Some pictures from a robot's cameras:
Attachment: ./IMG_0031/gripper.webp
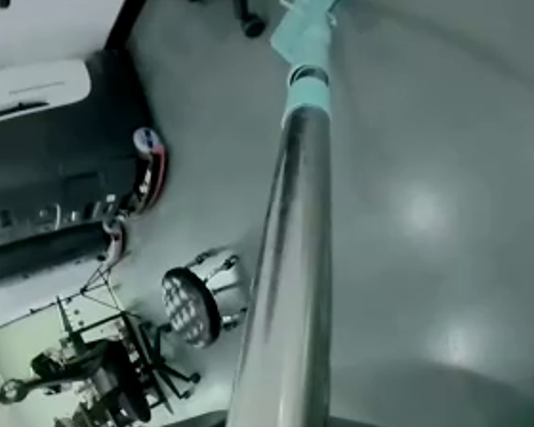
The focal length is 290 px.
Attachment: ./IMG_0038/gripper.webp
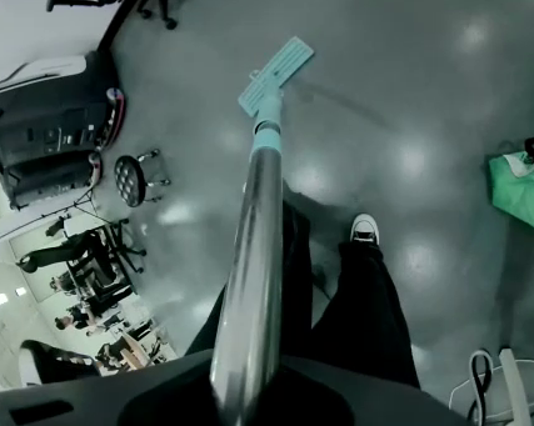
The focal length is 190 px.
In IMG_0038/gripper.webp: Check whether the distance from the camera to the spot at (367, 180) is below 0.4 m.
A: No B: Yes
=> A
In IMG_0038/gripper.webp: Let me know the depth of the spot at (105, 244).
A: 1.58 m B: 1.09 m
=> A
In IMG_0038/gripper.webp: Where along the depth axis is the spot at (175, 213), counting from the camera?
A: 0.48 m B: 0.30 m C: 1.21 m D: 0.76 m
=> C
